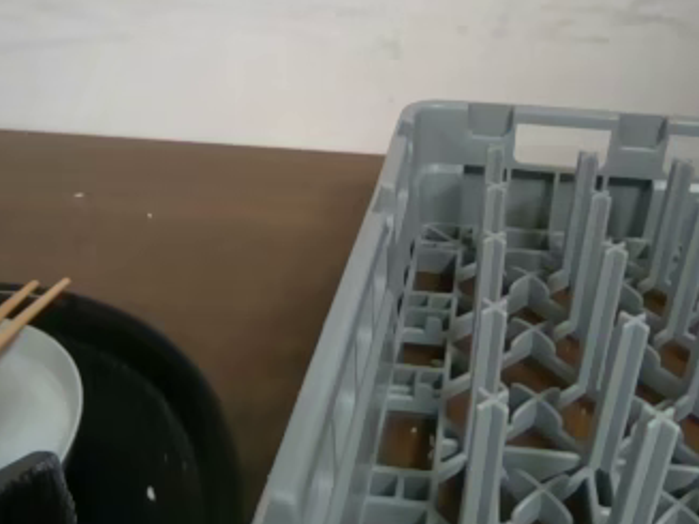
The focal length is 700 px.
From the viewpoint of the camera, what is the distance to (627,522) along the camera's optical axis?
0.236 m

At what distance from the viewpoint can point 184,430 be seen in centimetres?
33.5

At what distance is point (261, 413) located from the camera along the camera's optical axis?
35.4 centimetres

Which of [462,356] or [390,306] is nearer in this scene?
[390,306]

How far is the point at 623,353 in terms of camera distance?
259 millimetres

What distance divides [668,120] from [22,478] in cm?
42.6

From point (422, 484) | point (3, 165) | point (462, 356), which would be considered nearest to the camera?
point (422, 484)

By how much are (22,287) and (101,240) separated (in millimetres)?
100

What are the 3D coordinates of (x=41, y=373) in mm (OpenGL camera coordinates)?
(-152, -55, -358)

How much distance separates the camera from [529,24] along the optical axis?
551 mm

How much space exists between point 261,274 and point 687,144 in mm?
303

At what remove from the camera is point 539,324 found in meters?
0.384

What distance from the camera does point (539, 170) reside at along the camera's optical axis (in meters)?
0.462

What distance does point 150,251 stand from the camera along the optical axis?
49.1cm

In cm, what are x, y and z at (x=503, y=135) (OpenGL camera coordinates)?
(10.1, 8.3, -44.7)

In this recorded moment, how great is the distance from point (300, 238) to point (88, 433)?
21.1cm

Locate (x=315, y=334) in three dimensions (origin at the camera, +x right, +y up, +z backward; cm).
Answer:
(-1.9, -4.2, -41.0)

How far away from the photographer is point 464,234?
470 millimetres

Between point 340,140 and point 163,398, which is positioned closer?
point 163,398

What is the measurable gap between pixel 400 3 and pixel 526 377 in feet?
1.136

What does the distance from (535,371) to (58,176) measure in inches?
17.08

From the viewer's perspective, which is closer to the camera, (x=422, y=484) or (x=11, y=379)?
(x=422, y=484)

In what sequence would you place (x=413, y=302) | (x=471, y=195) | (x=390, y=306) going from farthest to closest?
(x=471, y=195), (x=413, y=302), (x=390, y=306)
